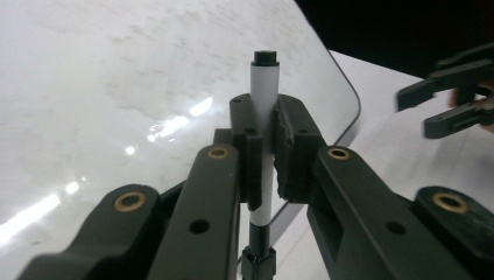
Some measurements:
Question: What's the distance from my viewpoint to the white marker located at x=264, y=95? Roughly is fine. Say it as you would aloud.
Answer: eleven centimetres

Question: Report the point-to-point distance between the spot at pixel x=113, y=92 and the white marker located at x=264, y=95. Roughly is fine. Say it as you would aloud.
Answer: fourteen centimetres

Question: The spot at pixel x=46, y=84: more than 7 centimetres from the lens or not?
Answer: yes

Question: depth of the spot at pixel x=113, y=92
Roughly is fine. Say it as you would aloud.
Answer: nineteen centimetres

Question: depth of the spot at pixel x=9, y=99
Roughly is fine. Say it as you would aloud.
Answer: sixteen centimetres

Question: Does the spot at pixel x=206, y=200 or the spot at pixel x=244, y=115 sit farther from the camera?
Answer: the spot at pixel x=244, y=115

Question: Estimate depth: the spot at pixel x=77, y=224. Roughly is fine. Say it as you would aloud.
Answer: sixteen centimetres

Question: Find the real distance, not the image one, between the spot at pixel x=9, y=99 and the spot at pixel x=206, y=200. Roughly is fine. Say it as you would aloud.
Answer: eighteen centimetres

